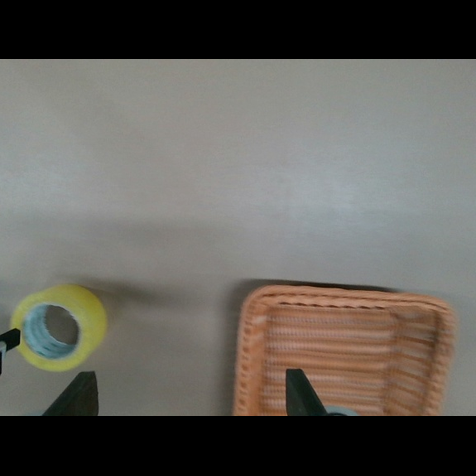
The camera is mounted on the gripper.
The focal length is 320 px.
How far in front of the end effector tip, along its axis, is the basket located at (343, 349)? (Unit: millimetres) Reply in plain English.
The basket located at (343, 349): 257 millimeters.

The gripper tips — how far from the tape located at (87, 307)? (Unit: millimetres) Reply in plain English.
Approximately 290 millimeters.

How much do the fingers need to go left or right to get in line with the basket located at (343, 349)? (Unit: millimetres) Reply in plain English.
190 millimeters right or so.

